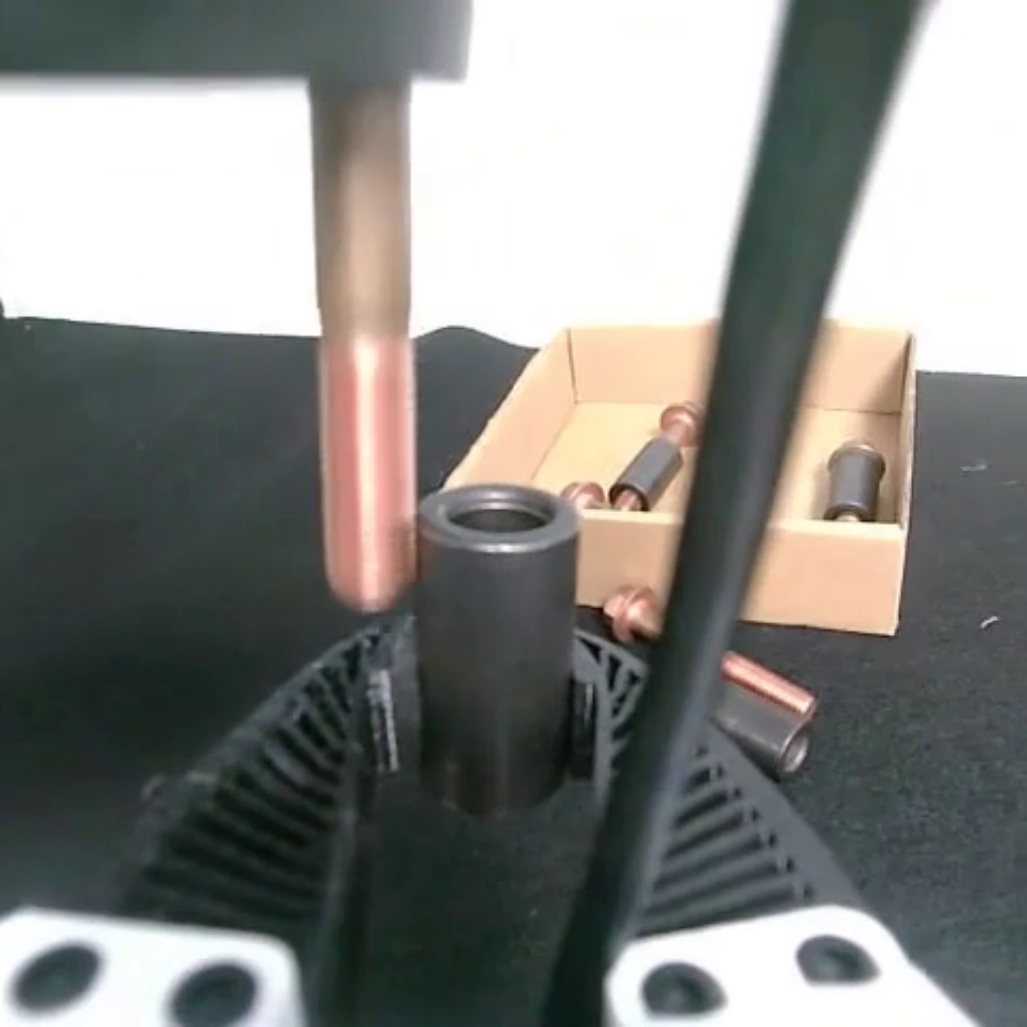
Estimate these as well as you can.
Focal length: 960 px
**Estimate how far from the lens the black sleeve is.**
approximately 107 millimeters

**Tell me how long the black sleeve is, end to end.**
approximately 41 millimeters

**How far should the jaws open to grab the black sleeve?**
approximately 18 millimeters

